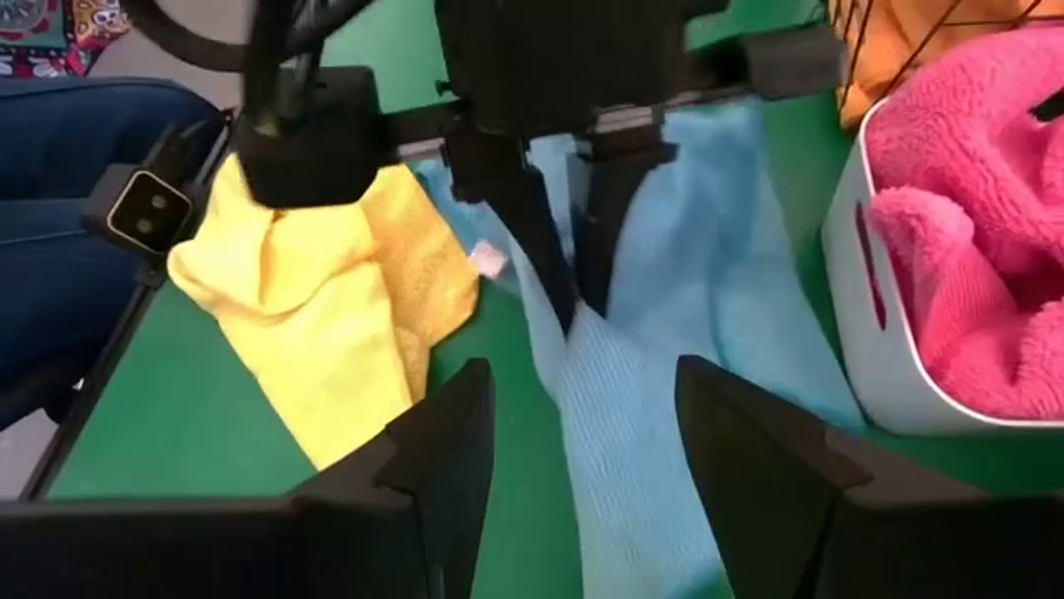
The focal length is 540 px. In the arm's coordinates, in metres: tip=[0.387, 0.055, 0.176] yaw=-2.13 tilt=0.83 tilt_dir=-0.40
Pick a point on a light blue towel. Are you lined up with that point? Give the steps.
Light blue towel: at (699, 316)
Where the gripper would land if lowered straight down: (606, 466)
Error right in the image ≈ 0.050 m
Error up in the image ≈ 0.084 m
Image right, in the arm's axes = (cos(yaw), sin(yaw)) = (cos(-2.13), sin(-2.13)) = (-0.531, -0.848)
Image up, in the arm's axes = (-sin(yaw), cos(yaw)) = (0.848, -0.531)
Move = error right × image right + error up × image up = 0.050 × (-0.531, -0.848) + 0.084 × (0.848, -0.531) = (0.045, -0.087) m
New position = tip + move = (0.387, 0.055) + (0.045, -0.087) = (0.432, -0.032) m
Length of the move = √(0.045² + (-0.087)²) = 0.098 m
Lined up (within 0.02 m)? 0.098 ≥ 0.02, so no
